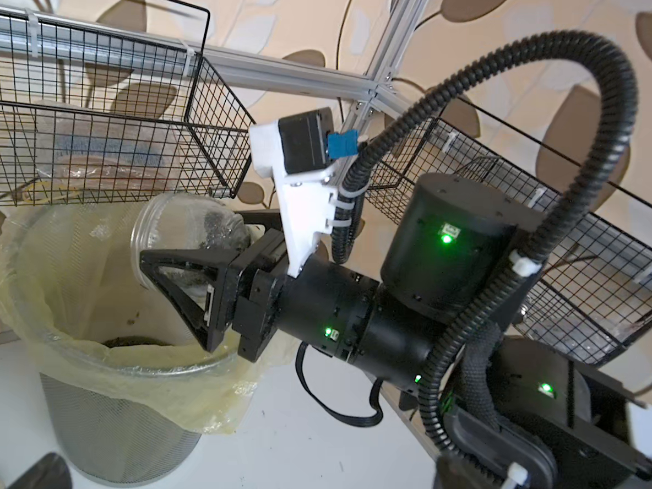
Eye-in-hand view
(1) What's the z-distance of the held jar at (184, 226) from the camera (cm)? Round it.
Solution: Approx. 26 cm.
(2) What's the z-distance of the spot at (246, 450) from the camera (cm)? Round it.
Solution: Approx. 53 cm.
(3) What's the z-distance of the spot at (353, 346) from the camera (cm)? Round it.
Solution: Approx. 24 cm.
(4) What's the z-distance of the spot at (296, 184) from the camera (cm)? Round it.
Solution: Approx. 23 cm.
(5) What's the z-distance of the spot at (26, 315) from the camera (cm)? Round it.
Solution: Approx. 25 cm.
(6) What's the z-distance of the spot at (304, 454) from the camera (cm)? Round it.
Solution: Approx. 57 cm.
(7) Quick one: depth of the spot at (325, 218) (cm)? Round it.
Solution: Approx. 24 cm.
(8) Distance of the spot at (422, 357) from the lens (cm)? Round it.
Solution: Approx. 24 cm.
